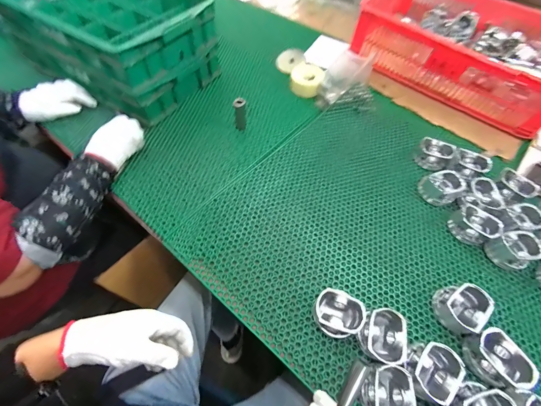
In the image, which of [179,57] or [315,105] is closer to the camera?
[179,57]

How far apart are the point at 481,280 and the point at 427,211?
15.9 centimetres

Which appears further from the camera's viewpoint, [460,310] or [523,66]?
[523,66]

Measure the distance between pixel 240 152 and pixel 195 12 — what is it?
0.343m

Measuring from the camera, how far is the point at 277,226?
0.516 m

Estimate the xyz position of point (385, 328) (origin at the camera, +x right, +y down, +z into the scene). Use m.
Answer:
(0.192, 0.210, 0.413)

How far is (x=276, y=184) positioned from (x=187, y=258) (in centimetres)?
24.6

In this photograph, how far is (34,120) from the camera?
0.620 meters

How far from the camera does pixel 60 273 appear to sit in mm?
598

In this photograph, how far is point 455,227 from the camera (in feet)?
1.735

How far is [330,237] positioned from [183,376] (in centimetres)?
41.5

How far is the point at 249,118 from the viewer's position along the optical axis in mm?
684

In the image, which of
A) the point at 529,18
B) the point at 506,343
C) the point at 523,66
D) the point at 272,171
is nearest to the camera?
the point at 506,343

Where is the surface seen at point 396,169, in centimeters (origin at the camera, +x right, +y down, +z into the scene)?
(30.8, -8.1, 60.5)

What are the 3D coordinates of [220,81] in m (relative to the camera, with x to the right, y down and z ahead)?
(-0.153, -0.370, 0.754)

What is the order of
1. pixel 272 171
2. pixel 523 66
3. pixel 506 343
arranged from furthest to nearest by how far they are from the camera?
pixel 523 66 → pixel 272 171 → pixel 506 343

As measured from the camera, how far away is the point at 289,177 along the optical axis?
579mm

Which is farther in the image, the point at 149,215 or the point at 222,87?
the point at 222,87

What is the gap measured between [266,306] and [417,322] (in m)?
0.264

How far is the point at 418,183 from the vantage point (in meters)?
0.581

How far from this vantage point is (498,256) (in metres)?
0.477

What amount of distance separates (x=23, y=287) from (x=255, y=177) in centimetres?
48.0

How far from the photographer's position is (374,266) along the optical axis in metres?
0.481
